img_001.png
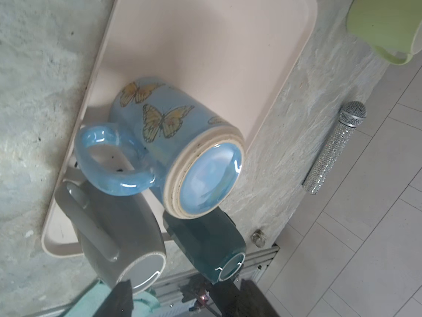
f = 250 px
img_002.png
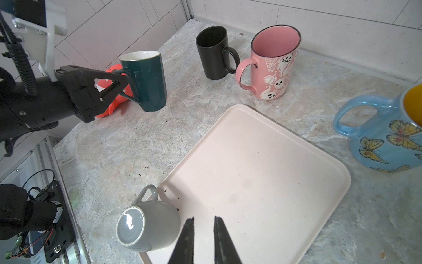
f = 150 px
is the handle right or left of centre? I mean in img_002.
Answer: right
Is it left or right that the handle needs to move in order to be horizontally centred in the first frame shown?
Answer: right
